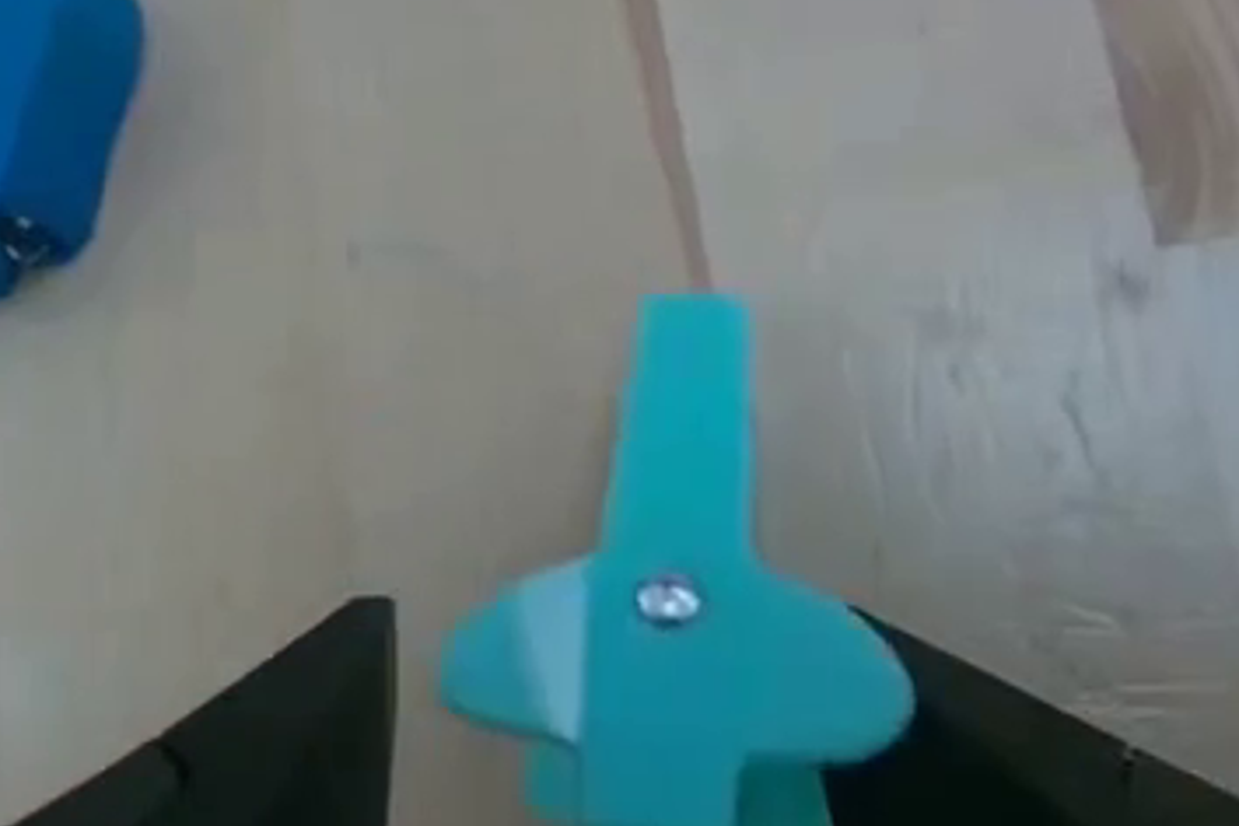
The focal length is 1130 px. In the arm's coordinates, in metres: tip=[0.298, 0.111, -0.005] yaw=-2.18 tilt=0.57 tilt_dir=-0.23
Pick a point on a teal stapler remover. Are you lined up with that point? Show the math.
Teal stapler remover: pixel (673, 642)
Where the gripper would land: (605, 644)
Error right in the picture ≈ 0.010 m
Error up in the picture ≈ 0.001 m
Picture right, in the arm's axes = (cos(yaw), sin(yaw)) = (cos(-2.18), sin(-2.18)) = (-0.572, -0.820)
Picture up, in the arm's axes = (-sin(yaw), cos(yaw)) = (0.820, -0.572)
Move = error right · picture right + error up · picture up = 0.010 · (-0.572, -0.820) + 0.001 · (0.820, -0.572) = (-0.005, -0.009) m
Target = tip + move = (0.298, 0.111) + (-0.005, -0.009) = (0.293, 0.102) m
Distance to move = √((-0.005)² + (-0.009)²) = 0.010 m
Lined up (within 0.02 m)? 0.010 < 0.02, so yes
